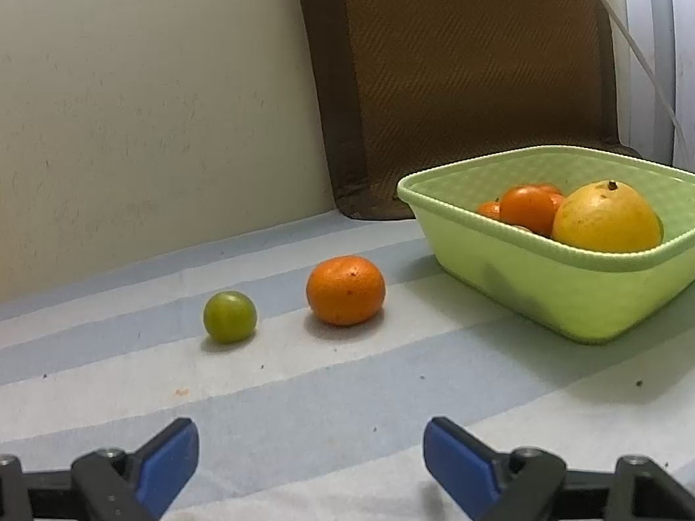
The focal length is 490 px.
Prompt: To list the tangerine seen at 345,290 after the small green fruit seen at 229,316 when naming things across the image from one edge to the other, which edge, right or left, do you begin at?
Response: Left.

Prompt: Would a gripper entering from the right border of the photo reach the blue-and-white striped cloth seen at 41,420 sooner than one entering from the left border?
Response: No.

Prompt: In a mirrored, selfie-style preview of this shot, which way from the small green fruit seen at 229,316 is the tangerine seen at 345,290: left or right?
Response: Left.

